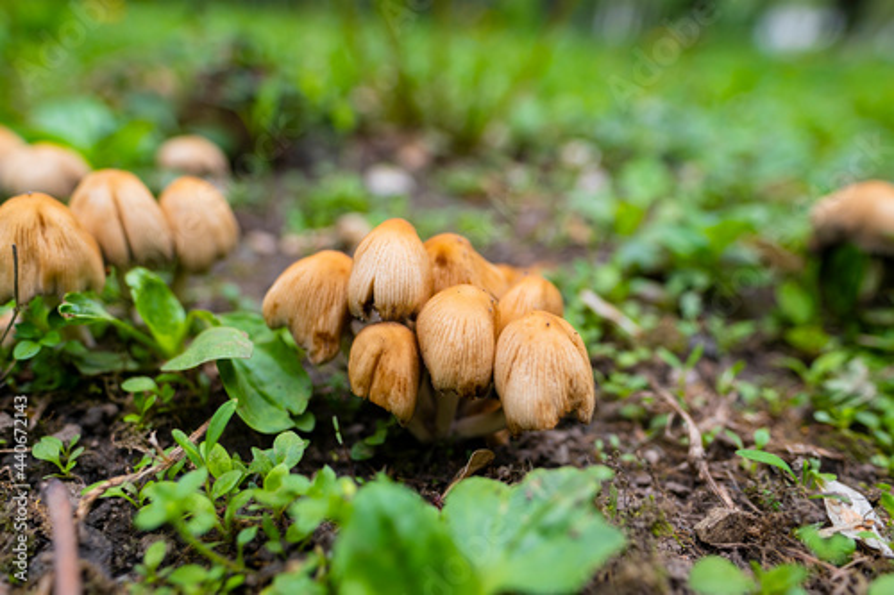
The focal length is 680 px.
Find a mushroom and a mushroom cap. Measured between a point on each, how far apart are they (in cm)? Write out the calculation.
Mushroom: at (458, 347), depth ≈ 15.8 cm
Mushroom cap: at (542, 374), depth ≈ 15.5 cm
Gap in the image plane ≈ 2.0 cm
Depth gap = 15.8 - 15.5 = 0.3 cm
Total distance = √(gap in the image plane² + depth gap²) = √(2.0² + 0.3²) = 2.0 cm
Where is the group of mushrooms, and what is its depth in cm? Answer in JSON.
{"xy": [438, 333], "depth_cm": 16.0}
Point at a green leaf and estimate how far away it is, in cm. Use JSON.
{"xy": [533, 529], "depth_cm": 13.3}
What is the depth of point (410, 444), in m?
0.197
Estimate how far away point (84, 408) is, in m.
0.194
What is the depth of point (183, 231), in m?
0.218
